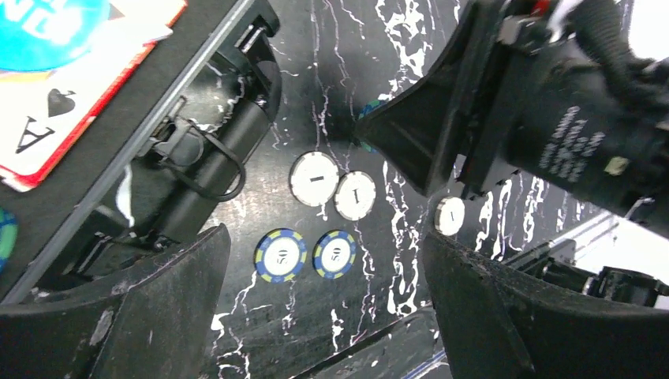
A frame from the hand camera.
The blue button at pixel (x=47, y=27) lies to the gripper's left.
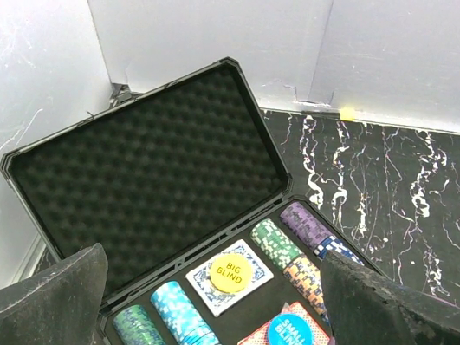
The yellow Big Blind button lies to the gripper's right.
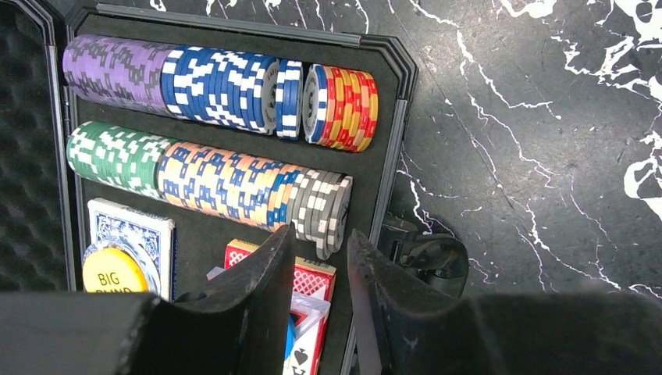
The yellow round button lies to the gripper's left.
